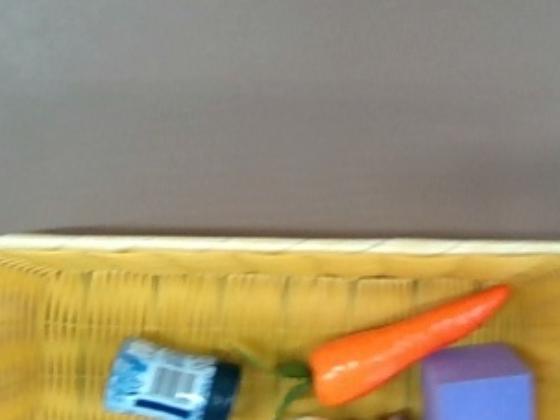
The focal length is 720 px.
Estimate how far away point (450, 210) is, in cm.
48.6
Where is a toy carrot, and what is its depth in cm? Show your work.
Position in the image: (352, 365)
Edges: (284, 399), (504, 285)
Size in pixels = √((504 − 284)² + (399 − 285)²) = 248 px
True size ≈ 16.4 cm
Depth = focal length × true size / size in pixels = 720 × 16.4 / 248 = 47.6 cm
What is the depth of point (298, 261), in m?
0.44
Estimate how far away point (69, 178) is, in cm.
47.0
